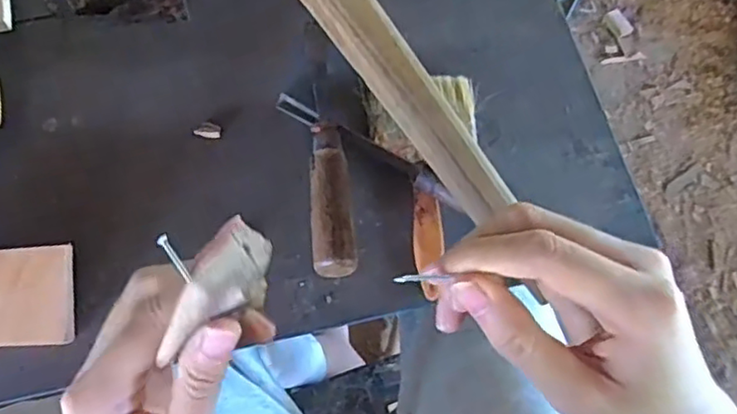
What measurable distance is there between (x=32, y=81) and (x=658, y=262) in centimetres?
49.9

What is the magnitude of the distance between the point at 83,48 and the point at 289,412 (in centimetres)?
36.5

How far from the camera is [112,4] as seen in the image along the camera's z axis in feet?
1.800

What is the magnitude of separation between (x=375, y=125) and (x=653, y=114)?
1.199 m

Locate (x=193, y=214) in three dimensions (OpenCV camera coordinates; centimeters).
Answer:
(-14.4, 0.6, 50.6)

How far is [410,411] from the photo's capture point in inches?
22.29

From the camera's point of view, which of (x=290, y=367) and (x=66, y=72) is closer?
(x=66, y=72)

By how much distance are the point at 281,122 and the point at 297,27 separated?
0.096 metres

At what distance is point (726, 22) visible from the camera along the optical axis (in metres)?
1.589

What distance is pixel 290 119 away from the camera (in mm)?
525

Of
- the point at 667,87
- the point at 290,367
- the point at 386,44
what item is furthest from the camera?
the point at 667,87

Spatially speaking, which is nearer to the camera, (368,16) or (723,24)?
(368,16)

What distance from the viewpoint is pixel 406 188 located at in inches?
20.42

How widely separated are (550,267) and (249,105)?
1.202 ft

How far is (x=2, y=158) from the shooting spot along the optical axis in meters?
0.491

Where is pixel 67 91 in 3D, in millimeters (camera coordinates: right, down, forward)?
(-260, -100, 522)

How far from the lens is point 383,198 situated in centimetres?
51.8

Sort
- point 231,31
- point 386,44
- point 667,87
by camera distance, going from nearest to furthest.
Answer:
point 386,44 < point 231,31 < point 667,87

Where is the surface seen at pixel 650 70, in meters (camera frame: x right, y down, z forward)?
(0.675, -0.330, 1.556)

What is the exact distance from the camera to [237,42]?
551 mm

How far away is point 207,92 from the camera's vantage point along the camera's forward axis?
1.754ft

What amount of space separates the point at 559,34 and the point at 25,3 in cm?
49.0

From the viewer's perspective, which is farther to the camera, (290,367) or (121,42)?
(290,367)
